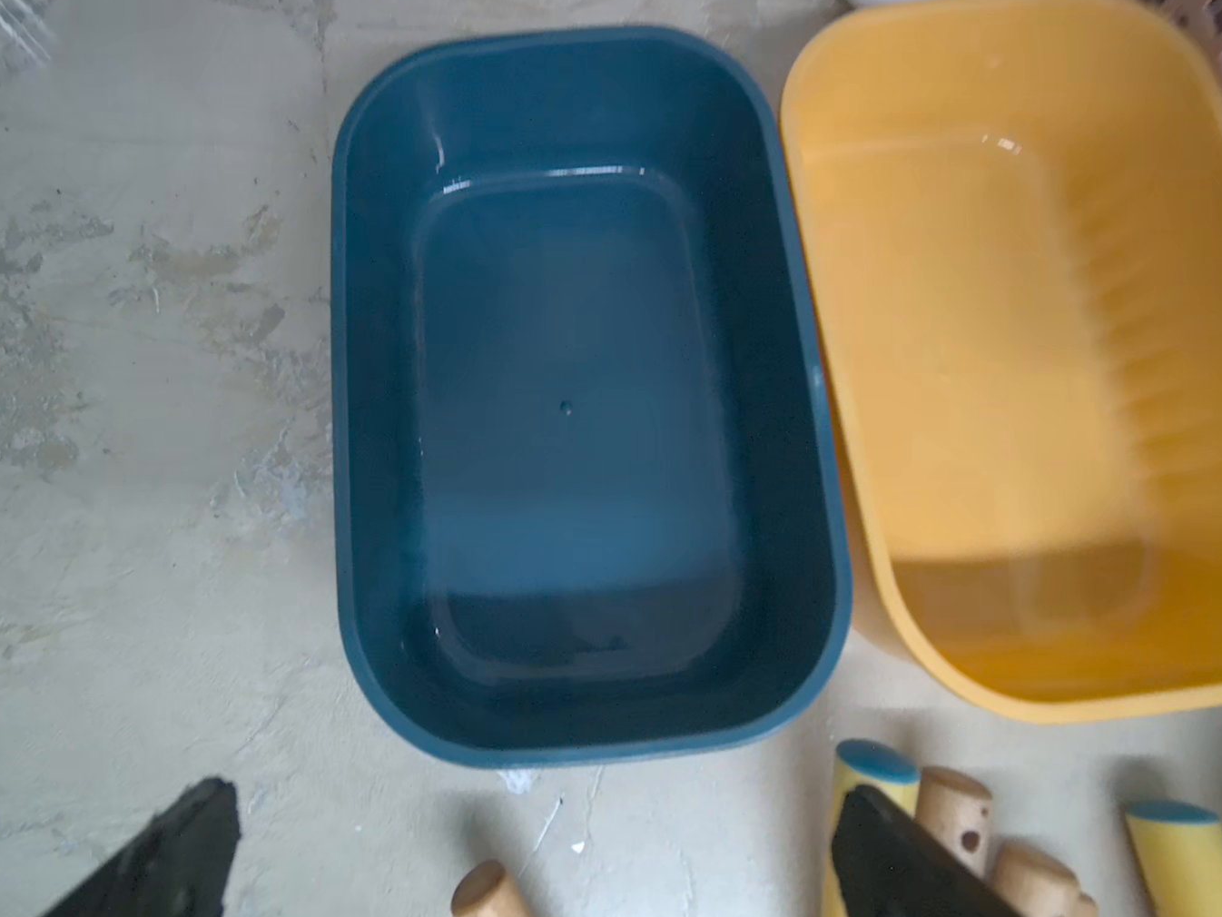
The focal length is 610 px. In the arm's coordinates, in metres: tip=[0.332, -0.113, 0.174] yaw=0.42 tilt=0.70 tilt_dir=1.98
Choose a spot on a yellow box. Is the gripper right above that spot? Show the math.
Yellow box: at (1114, 507)
Going straight down, the gripper lands at: (549, 696)
Offset right in the image: about 0.236 m
Offset up in the image: about 0.070 m
Image right, in the arm's axes = (cos(yaw), sin(yaw)) = (cos(0.42), sin(0.42)) = (0.913, 0.408)
Image up, in the arm's axes = (-sin(yaw), cos(yaw)) = (-0.408, 0.913)
Move = offset right * image right + offset up * image up = 0.236 * (0.913, 0.408) + 0.070 * (-0.408, 0.913) = (0.187, 0.160) m
Goal = tip + move = (0.332, -0.113) + (0.187, 0.160) = (0.519, 0.047) m
Distance to move = sqrt(0.187^2 + 0.160^2) = 0.246 m
Lined up (within 0.02 m)? 0.246 >= 0.02, so no
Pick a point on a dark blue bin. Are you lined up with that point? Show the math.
Dark blue bin: at (594, 566)
Going straight down, the gripper lands at: (549, 696)
Offset right in the image: about 0.018 m
Offset up in the image: about 0.048 m
Image right, in the arm's axes = (cos(yaw), sin(yaw)) = (cos(0.42), sin(0.42)) = (0.913, 0.408)
Image up, in the arm's axes = (-sin(yaw), cos(yaw)) = (-0.408, 0.913)
Move = offset right * image right + offset up * image up = 0.018 * (0.913, 0.408) + 0.048 * (-0.408, 0.913) = (-0.003, 0.051) m
Goal = tip + move = (0.332, -0.113) + (-0.003, 0.051) = (0.329, -0.062) m
Distance to move = sqrt((-0.003)^2 + 0.051^2) = 0.051 m
Lined up (within 0.02 m)? 0.051 >= 0.02, so no
